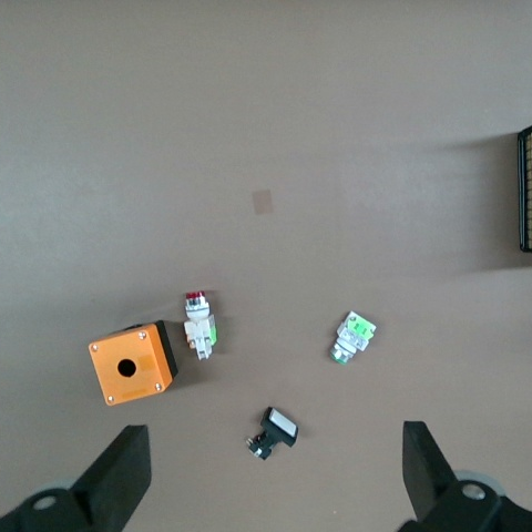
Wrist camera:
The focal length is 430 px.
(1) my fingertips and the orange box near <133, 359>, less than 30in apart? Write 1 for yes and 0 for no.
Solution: 1
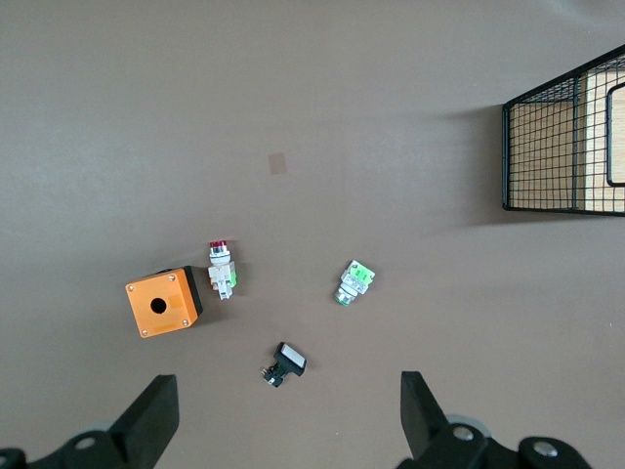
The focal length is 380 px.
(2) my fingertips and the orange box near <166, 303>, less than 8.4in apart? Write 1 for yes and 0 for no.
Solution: 0
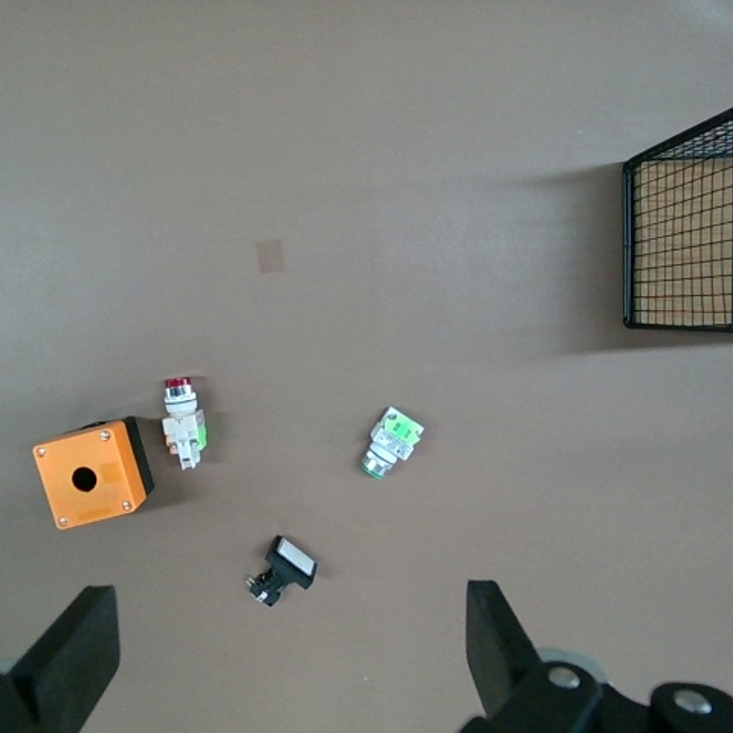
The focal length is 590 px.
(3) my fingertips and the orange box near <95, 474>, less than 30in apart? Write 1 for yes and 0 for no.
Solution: 1
